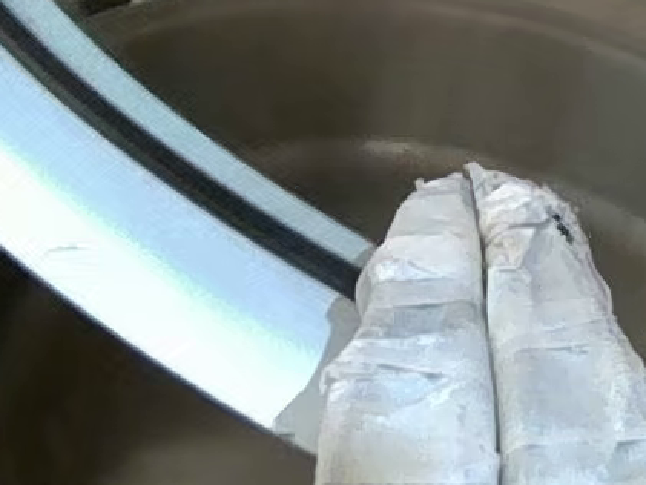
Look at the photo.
> Of point (309, 177) and point (45, 343), which lies nearer to the camera?
point (45, 343)
> Of point (160, 439) and point (639, 214), which lies nearer to the camera?
point (160, 439)
> Could you work out the distance between point (45, 343) and point (589, 65)? Give it in inches. Just the number.
9.4
> What's the length of the vector from point (160, 439) to point (309, 177)? Give it in inches. Just the number.
5.2
> How far does the camera sit from point (589, 65)? Give it in inches. Just the number.
15.9
> Would point (260, 149) be more than 11 inches from the camera in this shot?
Yes
